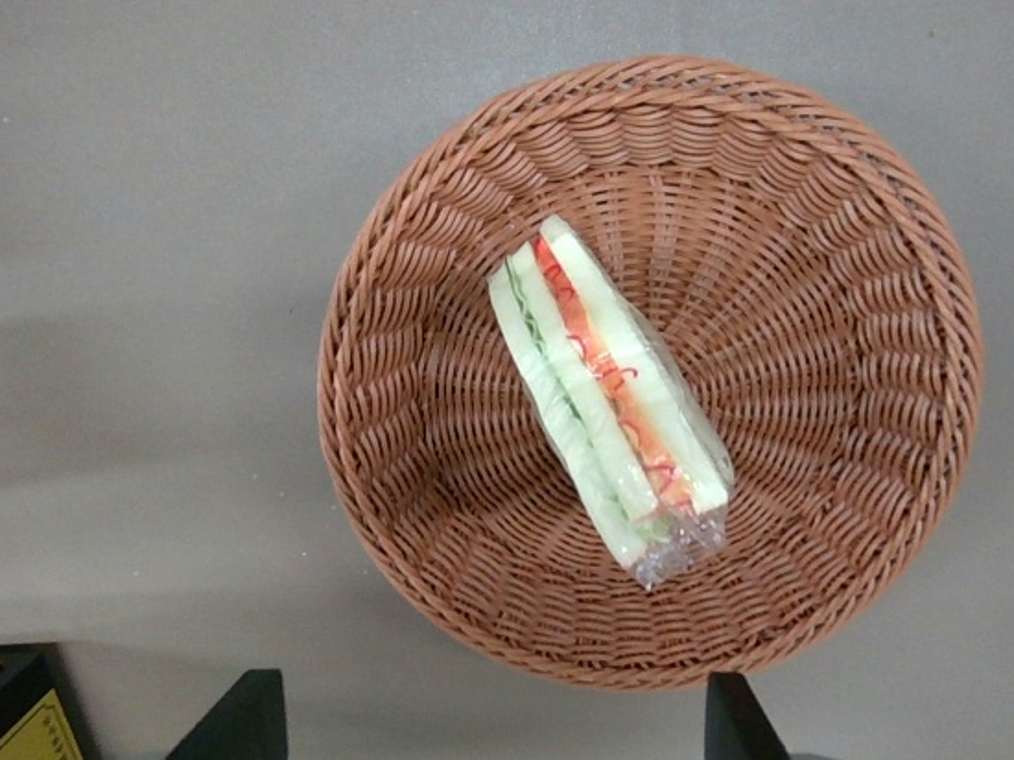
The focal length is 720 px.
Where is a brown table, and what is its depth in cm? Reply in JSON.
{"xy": [142, 275], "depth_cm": 35.6}
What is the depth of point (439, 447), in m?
0.372
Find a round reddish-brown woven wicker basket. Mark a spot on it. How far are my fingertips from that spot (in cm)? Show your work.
Where the fingertips would meet: at (501, 681), depth ≈ 16.3 cm
Round reddish-brown woven wicker basket: at (808, 369), depth ≈ 34.8 cm
Forward = object depth - fingertip depth = 34.8 - 16.3 = 18.5 cm
Right of the fingertips ≈ 13.6 cm
Down from the fingertips ≈ -9.3 cm
Distance = sqrt(forward^2 + right^2 + down^2) = sqrt(18.5^2 + 13.6^2 + (-9.3)^2) = 24.8 cm
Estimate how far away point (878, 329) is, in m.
0.331
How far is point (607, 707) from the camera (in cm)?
44.6
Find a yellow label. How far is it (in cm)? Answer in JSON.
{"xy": [15, 736], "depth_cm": 40.2}
